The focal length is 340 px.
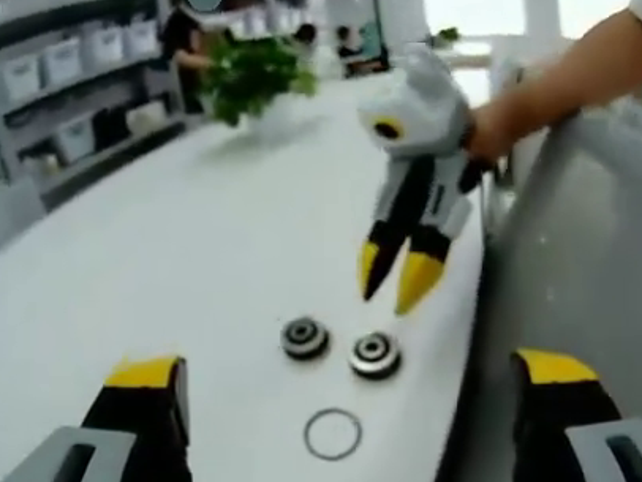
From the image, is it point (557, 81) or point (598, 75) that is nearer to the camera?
point (598, 75)

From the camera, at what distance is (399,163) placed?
28.9cm

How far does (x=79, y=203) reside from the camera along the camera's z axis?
859 millimetres

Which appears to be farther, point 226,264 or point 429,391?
point 226,264

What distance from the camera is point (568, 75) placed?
0.223 metres

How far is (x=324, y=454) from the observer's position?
0.708ft

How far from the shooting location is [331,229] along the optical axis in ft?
1.550

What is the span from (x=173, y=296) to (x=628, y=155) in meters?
0.503

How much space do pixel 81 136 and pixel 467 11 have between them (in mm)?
5041

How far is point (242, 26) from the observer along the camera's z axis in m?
2.920

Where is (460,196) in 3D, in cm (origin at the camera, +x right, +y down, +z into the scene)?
(10.1, -3.1, 22.7)

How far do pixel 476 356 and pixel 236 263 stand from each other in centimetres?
31.9

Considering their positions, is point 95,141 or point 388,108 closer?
point 388,108

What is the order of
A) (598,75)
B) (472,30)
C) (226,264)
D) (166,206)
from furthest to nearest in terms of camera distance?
(472,30) → (166,206) → (226,264) → (598,75)

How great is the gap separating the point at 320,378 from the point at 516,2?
17.702 feet

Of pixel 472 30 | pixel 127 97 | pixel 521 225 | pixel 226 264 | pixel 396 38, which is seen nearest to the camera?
pixel 521 225

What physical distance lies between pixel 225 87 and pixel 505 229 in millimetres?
768

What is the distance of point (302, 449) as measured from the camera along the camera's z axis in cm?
22.2

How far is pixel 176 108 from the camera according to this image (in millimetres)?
2655

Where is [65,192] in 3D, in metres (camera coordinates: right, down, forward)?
(-1.953, -0.303, 1.995)

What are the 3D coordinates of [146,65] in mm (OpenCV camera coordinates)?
(-1591, -1497, 2393)

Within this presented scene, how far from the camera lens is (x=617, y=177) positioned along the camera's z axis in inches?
6.81

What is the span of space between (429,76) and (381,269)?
161 mm
